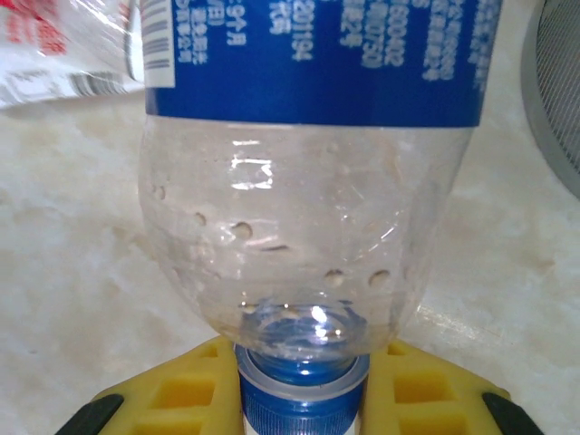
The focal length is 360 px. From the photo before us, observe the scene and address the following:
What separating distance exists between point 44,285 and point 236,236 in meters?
0.250

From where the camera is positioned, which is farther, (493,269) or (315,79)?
(493,269)

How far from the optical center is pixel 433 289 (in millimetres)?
218

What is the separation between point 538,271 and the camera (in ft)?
0.695

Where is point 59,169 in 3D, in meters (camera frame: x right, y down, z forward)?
(-0.162, -0.036, 0.247)

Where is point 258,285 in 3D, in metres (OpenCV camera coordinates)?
(-0.005, 0.011, 0.059)

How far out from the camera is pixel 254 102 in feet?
0.169

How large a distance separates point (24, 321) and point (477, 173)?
316 mm

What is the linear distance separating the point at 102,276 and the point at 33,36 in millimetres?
151

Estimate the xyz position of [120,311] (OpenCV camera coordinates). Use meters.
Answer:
(-0.114, 0.060, 0.238)

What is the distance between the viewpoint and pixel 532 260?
0.213 metres

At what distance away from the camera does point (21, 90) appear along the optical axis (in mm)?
213

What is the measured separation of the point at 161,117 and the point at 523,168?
22.6 cm

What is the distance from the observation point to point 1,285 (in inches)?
9.75

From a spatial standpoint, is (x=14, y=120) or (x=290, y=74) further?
(x=14, y=120)

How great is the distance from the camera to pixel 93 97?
0.810 ft

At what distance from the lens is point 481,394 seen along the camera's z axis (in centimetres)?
6.2

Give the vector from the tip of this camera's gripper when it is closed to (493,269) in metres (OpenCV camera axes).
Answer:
(0.123, -0.006, 0.121)

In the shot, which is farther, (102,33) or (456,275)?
(456,275)

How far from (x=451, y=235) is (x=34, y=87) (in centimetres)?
26.9

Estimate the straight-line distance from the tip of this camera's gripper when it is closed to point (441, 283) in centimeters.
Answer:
15.5

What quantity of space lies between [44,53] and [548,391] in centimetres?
35.8

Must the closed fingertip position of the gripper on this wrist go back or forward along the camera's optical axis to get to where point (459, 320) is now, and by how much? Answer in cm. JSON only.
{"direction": "forward", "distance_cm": 12.2}

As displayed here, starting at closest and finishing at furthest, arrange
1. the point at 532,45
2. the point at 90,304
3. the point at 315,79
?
the point at 315,79, the point at 532,45, the point at 90,304

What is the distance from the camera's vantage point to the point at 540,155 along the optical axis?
0.215 metres

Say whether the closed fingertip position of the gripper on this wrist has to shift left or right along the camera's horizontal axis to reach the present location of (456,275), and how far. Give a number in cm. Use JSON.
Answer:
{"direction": "right", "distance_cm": 10.1}

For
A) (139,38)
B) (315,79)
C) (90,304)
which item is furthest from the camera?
(90,304)
